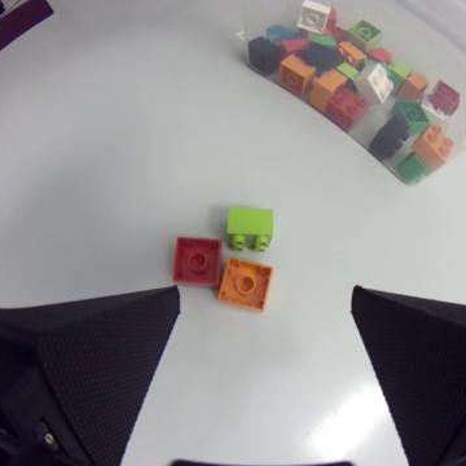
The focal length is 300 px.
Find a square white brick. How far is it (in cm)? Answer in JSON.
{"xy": [374, 84], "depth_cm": 20.5}
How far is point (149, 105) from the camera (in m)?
0.268
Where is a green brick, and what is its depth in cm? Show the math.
Position in the image: (247, 220)
Endpoints: (227, 229), (272, 229)
Size in pixels = 272 - 227 = 45 px
Actual size ~ 3.1 cm
Distance from the camera = focal length * actual size / size in pixels = 300 * 3.1 / 45 = 20.7 cm
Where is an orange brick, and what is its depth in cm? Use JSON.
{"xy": [431, 148], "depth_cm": 21.0}
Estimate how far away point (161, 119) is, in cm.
26.3
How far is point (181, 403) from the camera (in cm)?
17.6
